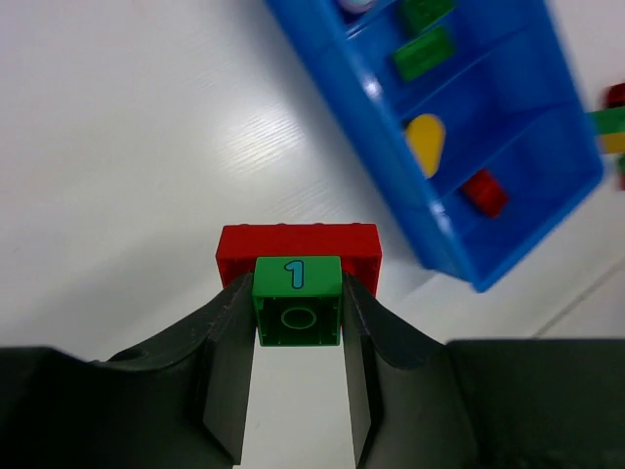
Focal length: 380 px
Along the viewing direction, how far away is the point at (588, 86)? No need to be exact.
About 19 in from the camera.
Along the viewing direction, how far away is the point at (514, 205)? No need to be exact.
About 17 in from the camera.
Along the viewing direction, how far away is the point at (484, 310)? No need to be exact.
About 18 in from the camera.
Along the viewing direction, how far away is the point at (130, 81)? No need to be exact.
About 12 in from the camera.
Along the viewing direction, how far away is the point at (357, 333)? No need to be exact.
About 4 in from the camera.
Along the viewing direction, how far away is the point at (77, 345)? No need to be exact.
About 12 in from the camera.
